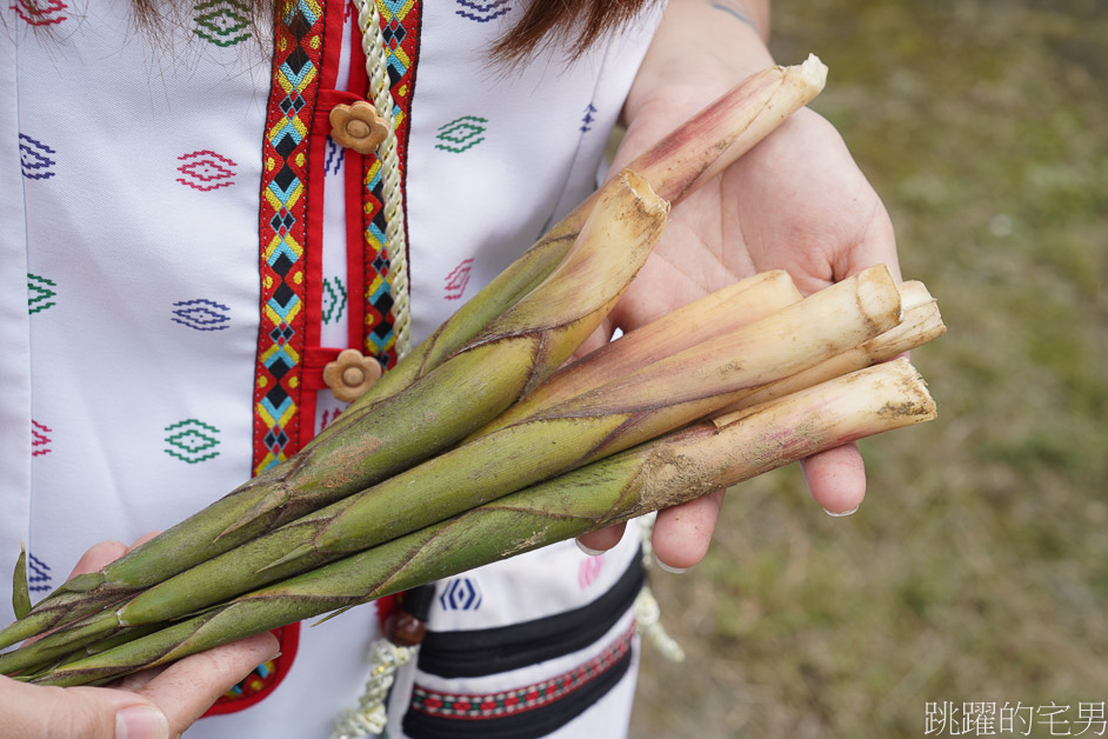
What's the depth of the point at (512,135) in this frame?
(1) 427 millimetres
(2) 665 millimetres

1

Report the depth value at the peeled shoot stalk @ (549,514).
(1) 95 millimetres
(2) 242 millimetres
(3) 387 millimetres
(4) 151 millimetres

3

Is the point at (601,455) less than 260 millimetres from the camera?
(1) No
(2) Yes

1

